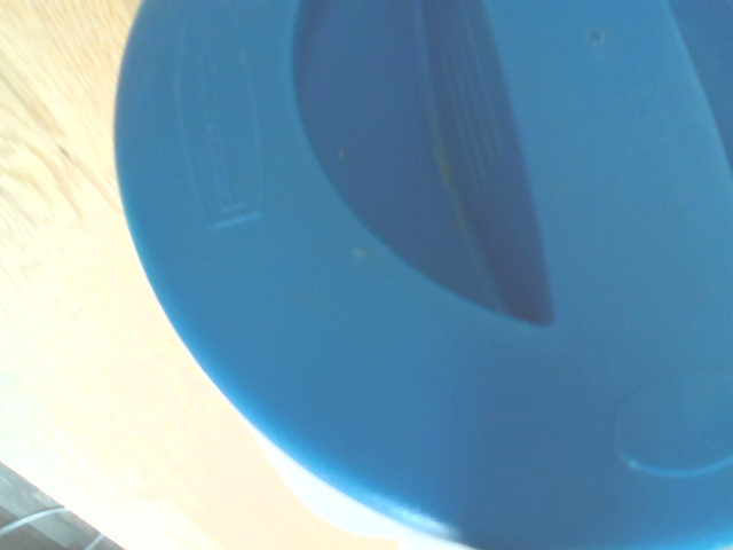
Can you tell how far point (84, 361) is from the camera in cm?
Roughly 39.0 centimetres

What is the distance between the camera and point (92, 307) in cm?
Roughly 36.6 centimetres

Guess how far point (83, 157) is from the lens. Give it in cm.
Roughly 31.1 centimetres

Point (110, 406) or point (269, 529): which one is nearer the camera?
Point (110, 406)

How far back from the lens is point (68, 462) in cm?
Roughly 43.8 centimetres

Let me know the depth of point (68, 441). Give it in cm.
Roughly 42.7 centimetres

